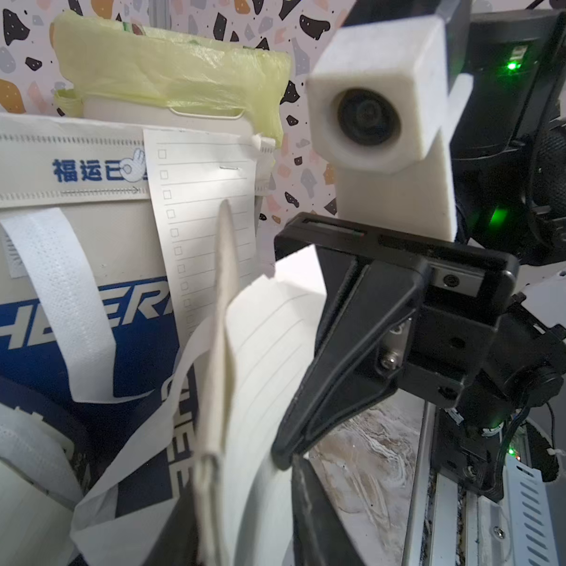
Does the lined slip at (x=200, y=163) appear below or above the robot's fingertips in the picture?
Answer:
Above.
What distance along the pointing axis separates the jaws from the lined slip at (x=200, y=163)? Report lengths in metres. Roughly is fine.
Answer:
Approximately 0.13 metres.
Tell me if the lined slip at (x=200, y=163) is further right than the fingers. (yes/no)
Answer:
No.
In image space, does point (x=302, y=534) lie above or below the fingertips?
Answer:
Below.
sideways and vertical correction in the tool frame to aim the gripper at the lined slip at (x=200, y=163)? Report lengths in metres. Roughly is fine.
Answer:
0.03 metres left, then 0.07 metres up.
